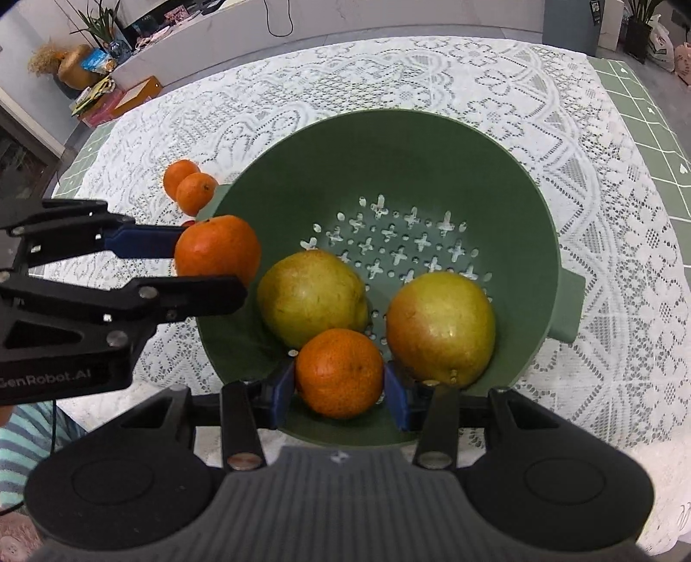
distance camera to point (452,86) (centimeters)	28.7
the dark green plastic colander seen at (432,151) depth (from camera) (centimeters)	19.1
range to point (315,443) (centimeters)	12.9
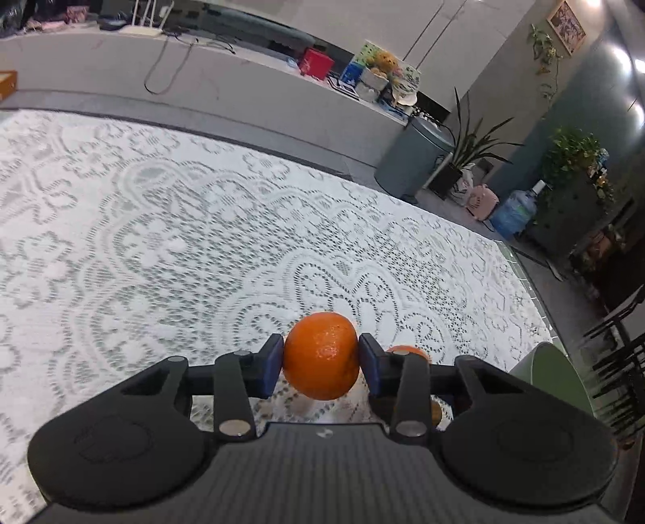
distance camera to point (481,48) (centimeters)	124.9
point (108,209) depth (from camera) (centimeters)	19.8
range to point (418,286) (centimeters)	33.5
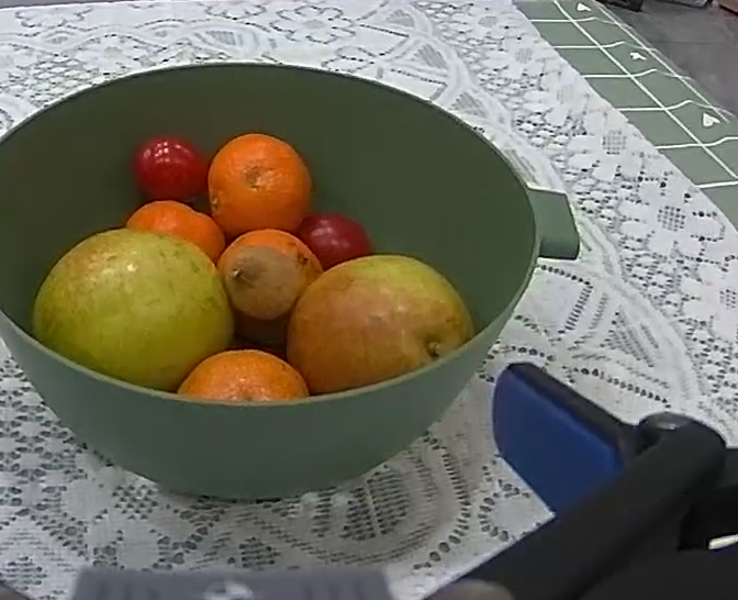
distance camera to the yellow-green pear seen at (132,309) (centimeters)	25.9
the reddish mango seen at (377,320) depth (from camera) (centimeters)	26.4
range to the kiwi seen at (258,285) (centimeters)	28.3
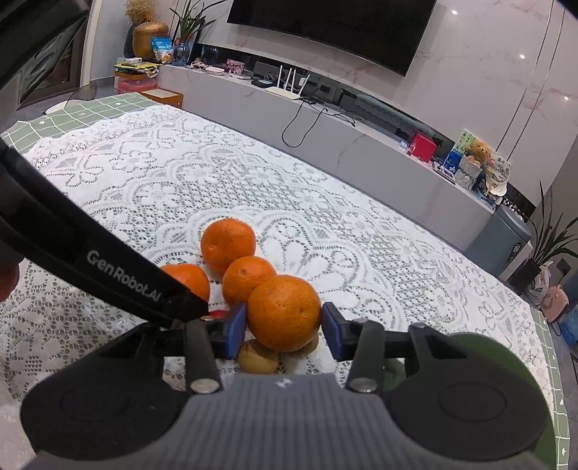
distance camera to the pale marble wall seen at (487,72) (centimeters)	97.2
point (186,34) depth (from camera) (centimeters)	145.4
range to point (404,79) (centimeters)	123.3
